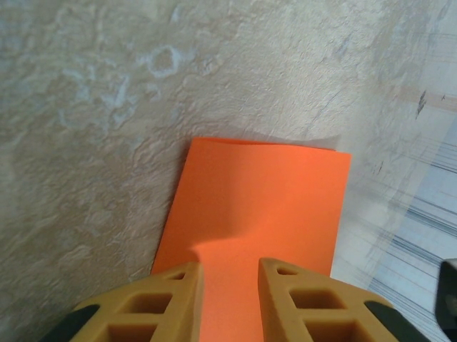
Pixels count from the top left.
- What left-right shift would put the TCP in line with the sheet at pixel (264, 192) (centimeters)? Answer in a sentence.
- Measured left/right from the fingertips, the sheet at pixel (264, 192) sits 1.3 cm right.
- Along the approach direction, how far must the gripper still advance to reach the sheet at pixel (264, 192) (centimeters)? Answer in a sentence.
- The forward distance from the fingertips along the gripper's axis to the sheet at pixel (264, 192) is 2.0 cm.
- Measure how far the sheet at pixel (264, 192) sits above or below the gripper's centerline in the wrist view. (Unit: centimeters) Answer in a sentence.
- The gripper's vertical error to the sheet at pixel (264, 192), expressed in its own frame, is 1.9 cm up.
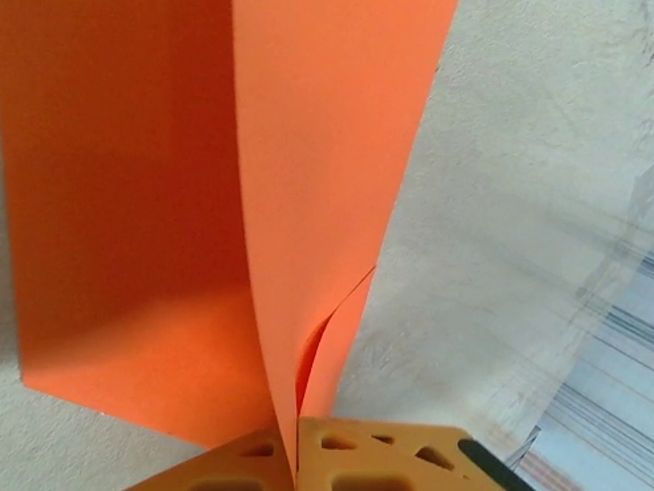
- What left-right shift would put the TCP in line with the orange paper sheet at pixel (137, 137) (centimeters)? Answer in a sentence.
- Measured left/right from the fingertips, the orange paper sheet at pixel (137, 137) sits 2.3 cm left.
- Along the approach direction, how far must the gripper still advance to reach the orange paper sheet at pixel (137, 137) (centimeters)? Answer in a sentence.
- The forward distance from the fingertips along the gripper's axis to the orange paper sheet at pixel (137, 137) is 0.6 cm.
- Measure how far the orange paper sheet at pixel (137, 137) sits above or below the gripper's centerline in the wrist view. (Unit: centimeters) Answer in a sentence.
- The gripper's vertical error to the orange paper sheet at pixel (137, 137), expressed in its own frame, is 5.4 cm up.
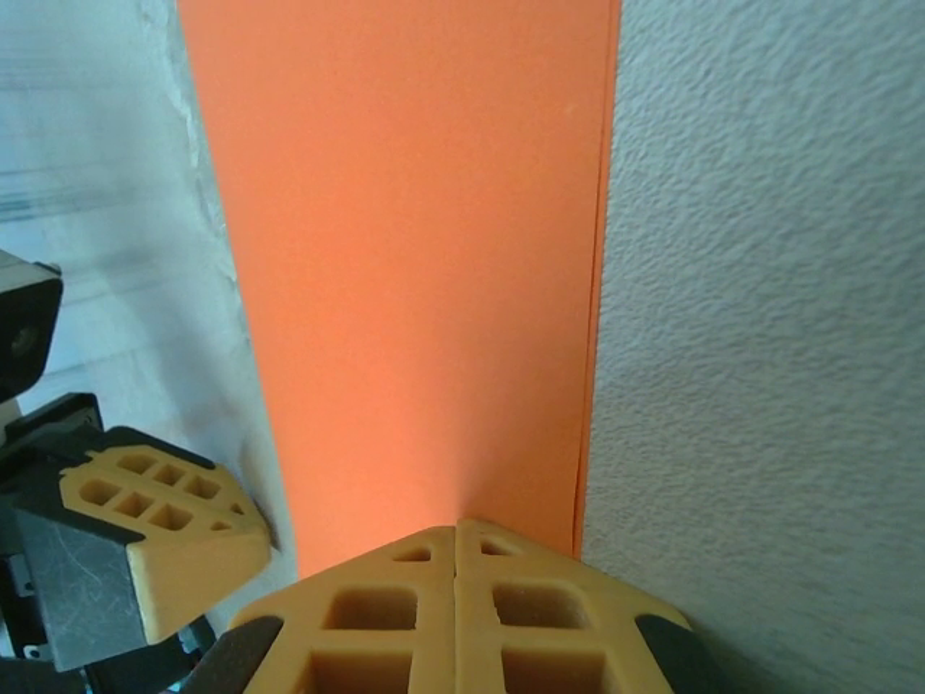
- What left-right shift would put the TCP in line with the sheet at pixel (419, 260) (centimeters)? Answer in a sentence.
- Measured left/right from the fingertips, the sheet at pixel (419, 260) sits 0.6 cm left.
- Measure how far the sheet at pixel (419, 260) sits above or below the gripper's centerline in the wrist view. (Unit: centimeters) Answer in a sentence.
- The gripper's vertical error to the sheet at pixel (419, 260), expressed in its own frame, is 4.8 cm up.
